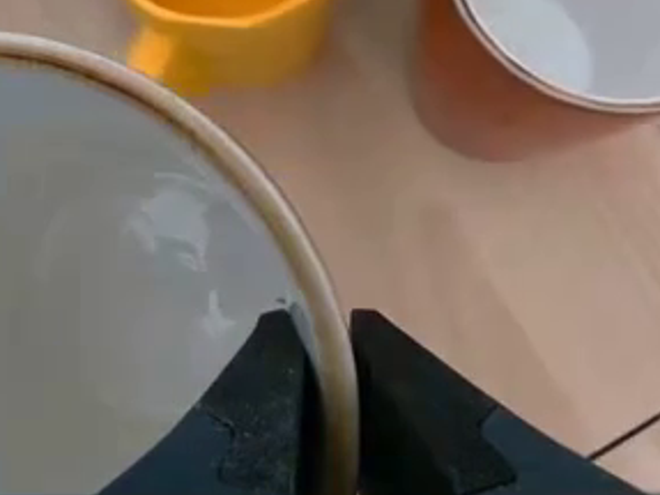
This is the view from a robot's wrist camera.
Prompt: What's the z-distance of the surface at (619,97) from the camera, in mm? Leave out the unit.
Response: 215

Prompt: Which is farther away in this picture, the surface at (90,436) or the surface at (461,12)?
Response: surface at (461,12)

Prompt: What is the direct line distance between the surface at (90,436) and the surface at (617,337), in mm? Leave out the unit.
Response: 261

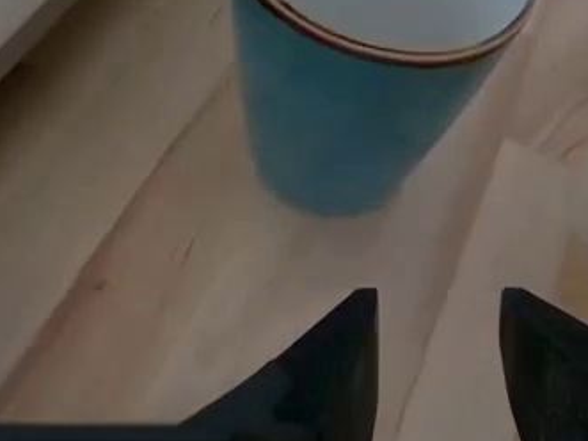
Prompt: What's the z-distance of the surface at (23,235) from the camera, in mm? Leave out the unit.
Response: 244

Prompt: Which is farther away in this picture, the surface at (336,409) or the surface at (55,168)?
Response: surface at (55,168)

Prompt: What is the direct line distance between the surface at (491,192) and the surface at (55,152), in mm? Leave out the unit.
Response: 196

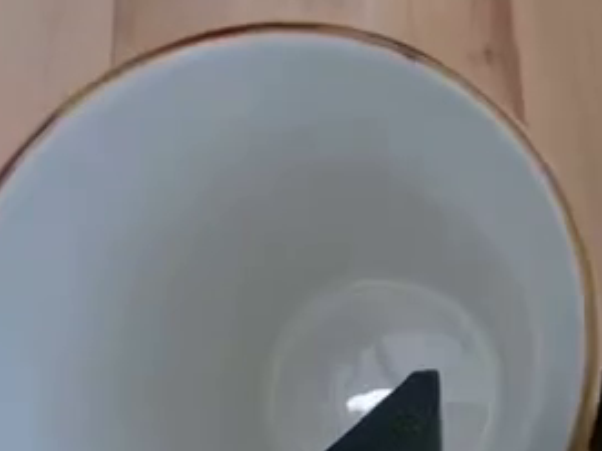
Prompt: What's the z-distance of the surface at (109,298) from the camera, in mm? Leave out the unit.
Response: 134

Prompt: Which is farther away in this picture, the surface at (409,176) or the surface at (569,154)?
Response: surface at (569,154)

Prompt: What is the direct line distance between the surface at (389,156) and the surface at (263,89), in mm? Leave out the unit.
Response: 23

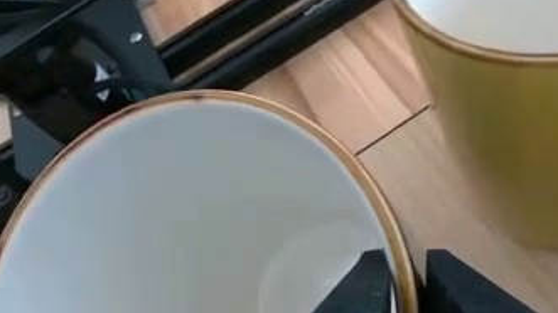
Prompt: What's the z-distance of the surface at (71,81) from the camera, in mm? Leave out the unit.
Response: 368

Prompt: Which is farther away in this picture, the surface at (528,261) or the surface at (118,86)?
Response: surface at (118,86)

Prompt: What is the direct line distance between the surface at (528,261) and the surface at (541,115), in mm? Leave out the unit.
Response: 124

